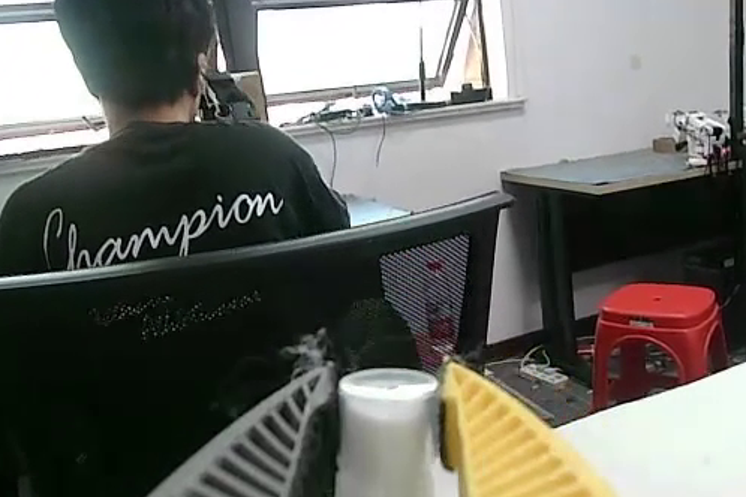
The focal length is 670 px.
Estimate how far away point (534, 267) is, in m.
2.400
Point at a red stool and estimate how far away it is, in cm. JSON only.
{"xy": [674, 318], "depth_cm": 172.9}
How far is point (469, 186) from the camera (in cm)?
228.9
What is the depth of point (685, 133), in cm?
232.6
